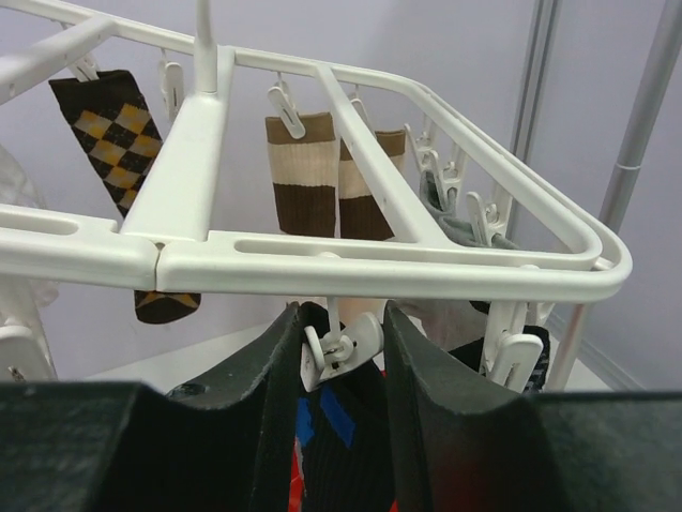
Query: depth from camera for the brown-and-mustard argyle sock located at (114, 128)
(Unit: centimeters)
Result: 31.0 cm
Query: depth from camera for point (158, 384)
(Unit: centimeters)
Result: 70.2 cm
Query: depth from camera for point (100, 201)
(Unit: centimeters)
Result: 59.0 cm
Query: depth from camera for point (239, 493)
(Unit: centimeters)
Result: 6.4 cm
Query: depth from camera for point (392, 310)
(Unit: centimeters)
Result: 13.4 cm
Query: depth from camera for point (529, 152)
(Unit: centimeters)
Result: 78.4 cm
